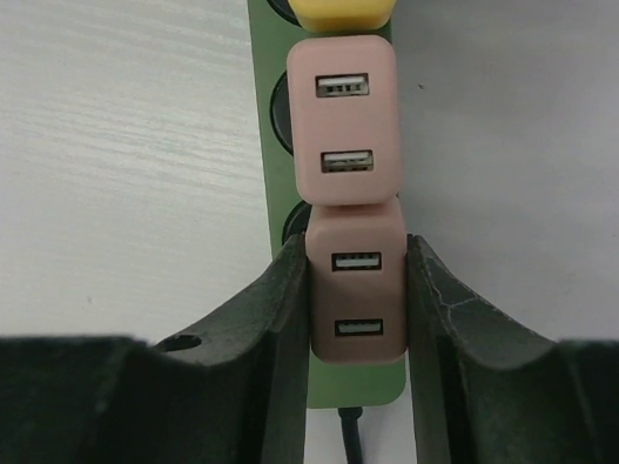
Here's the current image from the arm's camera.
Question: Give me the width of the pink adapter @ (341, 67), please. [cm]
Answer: It's about 2.5 cm across.

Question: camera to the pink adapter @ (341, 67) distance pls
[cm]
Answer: 11.8 cm, roughly.

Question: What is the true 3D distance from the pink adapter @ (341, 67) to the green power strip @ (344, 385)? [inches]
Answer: My estimate is 4.7 in.

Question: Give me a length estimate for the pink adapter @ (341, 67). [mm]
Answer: It's 40 mm long.

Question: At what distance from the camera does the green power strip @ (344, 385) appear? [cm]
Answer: Roughly 18.3 cm.

